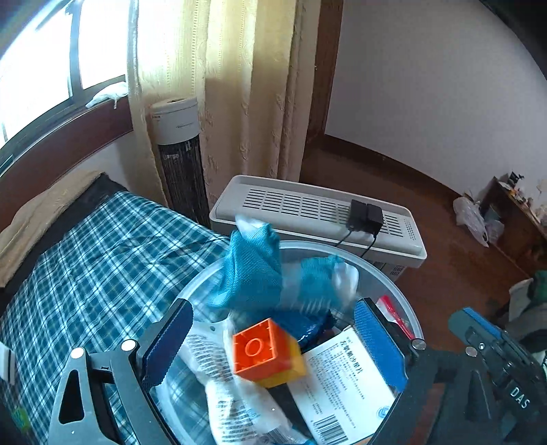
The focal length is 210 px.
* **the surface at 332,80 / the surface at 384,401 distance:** 243.7 centimetres
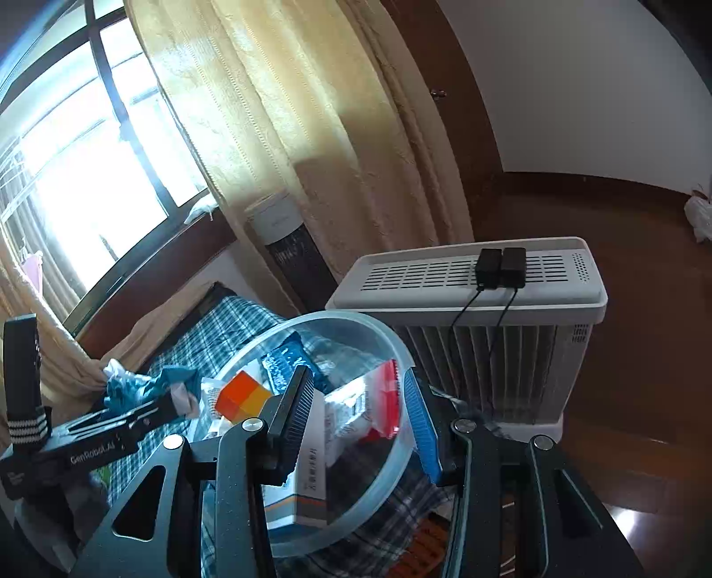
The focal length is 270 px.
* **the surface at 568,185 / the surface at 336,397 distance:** 244.5 centimetres
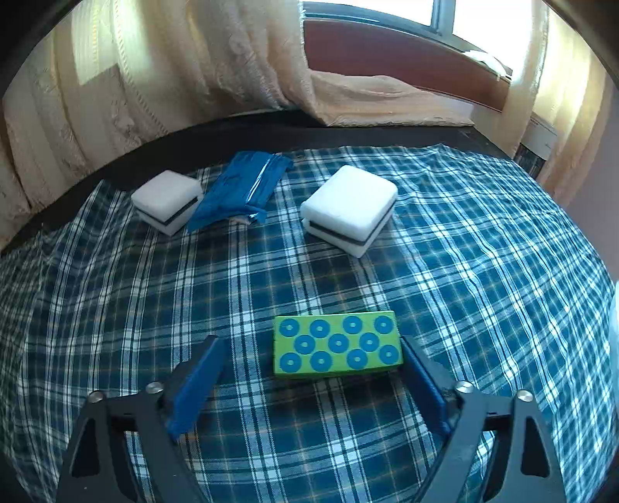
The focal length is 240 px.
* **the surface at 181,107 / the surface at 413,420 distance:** 40.1 centimetres
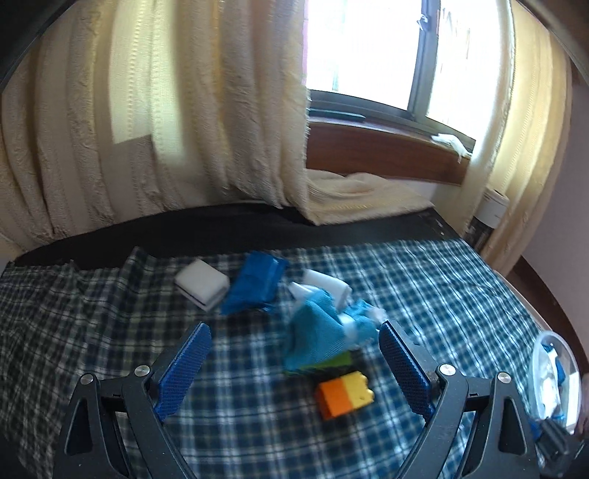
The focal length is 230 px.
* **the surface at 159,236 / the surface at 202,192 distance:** 10.6 centimetres
